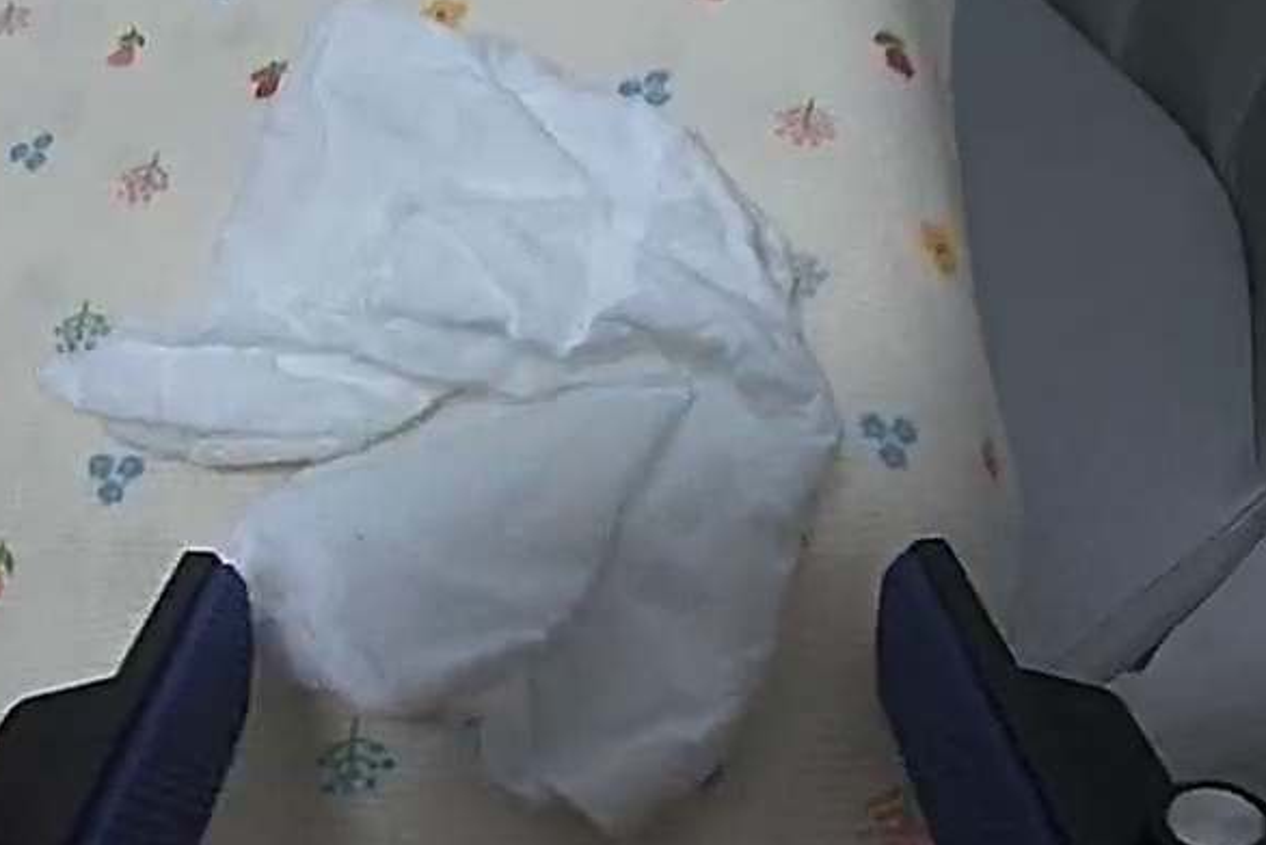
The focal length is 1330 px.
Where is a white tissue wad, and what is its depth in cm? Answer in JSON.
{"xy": [515, 327], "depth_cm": 13.5}
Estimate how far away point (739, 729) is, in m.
0.122
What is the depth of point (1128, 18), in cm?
56.2
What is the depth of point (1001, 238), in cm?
51.7
